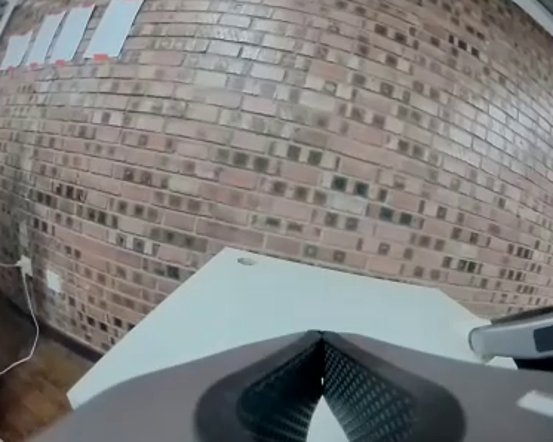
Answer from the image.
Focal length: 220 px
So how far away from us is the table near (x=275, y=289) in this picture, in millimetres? 514
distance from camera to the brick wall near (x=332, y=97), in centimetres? 66.3
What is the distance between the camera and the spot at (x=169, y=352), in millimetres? 264
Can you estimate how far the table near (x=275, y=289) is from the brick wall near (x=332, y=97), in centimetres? 61.9
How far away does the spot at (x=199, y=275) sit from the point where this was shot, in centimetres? 50.3
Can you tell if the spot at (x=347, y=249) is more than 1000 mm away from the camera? No.
